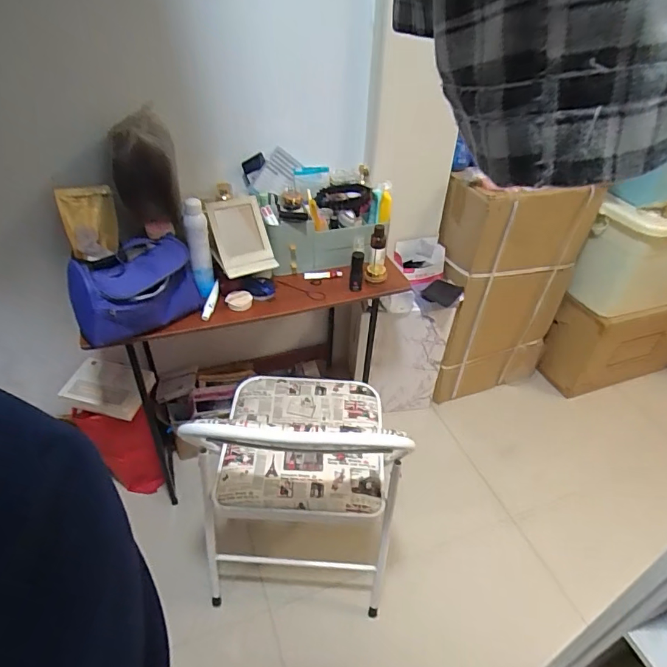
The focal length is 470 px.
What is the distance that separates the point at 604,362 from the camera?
1779mm

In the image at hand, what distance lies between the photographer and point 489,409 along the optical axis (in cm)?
178.4

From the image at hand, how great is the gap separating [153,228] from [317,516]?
2.457 ft

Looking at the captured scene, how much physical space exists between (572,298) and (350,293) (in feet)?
3.236

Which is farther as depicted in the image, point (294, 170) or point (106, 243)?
point (294, 170)

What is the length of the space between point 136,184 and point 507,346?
134.9 cm

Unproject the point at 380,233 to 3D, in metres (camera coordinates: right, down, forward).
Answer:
(0.114, -0.244, 1.154)

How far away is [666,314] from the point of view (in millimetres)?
1742

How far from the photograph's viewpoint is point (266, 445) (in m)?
0.912

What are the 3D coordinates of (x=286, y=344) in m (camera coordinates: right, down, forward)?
(-0.157, 0.036, 1.593)

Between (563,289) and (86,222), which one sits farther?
(563,289)

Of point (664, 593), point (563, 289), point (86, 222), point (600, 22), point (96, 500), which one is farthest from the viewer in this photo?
point (563, 289)

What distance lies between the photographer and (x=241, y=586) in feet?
4.130

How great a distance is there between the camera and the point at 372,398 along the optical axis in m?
1.246

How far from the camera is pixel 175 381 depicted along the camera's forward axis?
56.80 inches

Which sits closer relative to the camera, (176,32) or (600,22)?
(600,22)

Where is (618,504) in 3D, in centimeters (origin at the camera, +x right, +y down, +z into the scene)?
(87.5, 52.5, 144.9)

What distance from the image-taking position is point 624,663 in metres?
0.937

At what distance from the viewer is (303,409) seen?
1201 mm

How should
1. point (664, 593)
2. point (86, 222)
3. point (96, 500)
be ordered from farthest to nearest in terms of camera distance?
point (86, 222) > point (664, 593) > point (96, 500)

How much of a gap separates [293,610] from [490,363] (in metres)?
1.070

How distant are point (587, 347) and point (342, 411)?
1.058 meters

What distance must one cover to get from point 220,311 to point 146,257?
0.197 m
